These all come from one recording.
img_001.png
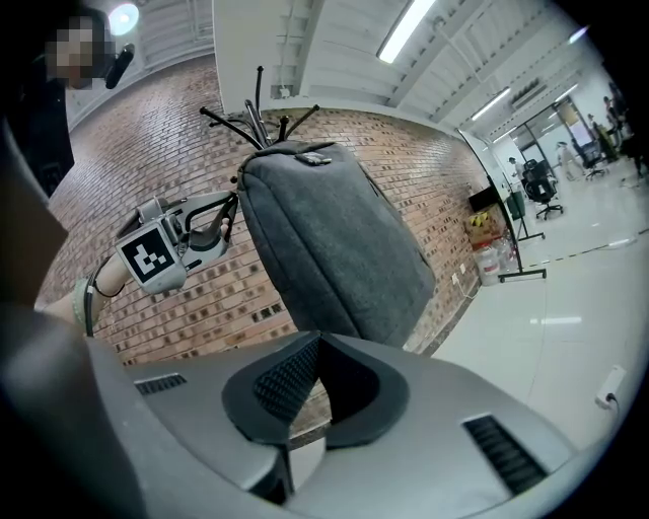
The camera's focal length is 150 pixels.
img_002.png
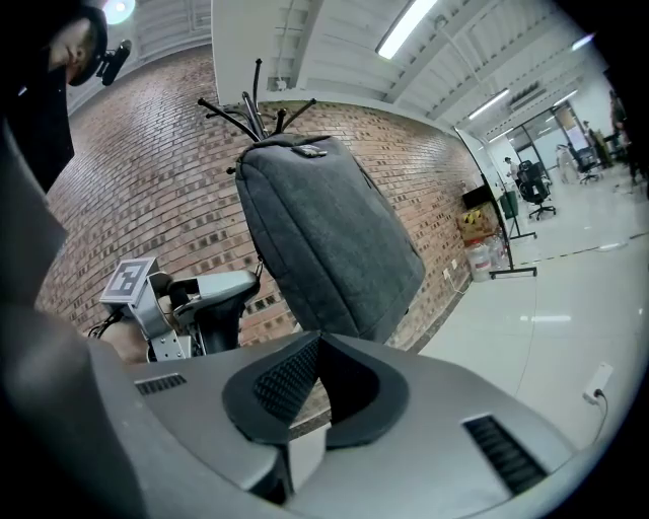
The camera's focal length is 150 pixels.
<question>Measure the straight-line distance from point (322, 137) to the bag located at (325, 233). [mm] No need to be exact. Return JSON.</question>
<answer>{"result_mm": 266}</answer>
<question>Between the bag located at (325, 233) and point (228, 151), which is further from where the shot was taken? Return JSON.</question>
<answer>{"result": "point (228, 151)"}</answer>
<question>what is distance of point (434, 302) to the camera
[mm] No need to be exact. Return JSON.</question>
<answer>{"result_mm": 1187}</answer>
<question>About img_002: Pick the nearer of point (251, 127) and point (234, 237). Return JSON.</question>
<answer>{"result": "point (251, 127)"}</answer>
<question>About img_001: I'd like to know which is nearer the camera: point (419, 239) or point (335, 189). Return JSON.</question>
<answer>{"result": "point (335, 189)"}</answer>
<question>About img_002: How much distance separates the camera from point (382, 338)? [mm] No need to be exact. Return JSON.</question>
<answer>{"result_mm": 197}</answer>
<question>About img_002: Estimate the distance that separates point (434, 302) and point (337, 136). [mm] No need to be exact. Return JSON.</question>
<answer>{"result_mm": 1698}</answer>
